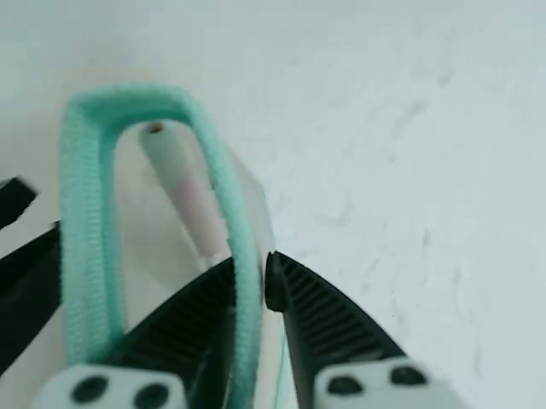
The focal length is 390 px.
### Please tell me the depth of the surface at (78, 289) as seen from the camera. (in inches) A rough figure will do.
4

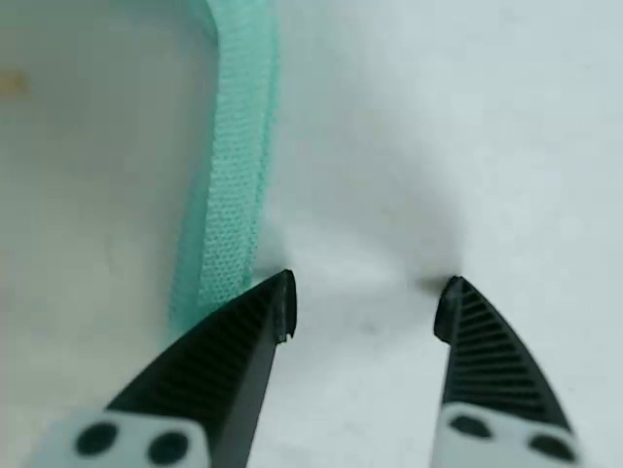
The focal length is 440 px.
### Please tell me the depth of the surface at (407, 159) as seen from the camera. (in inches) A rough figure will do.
5

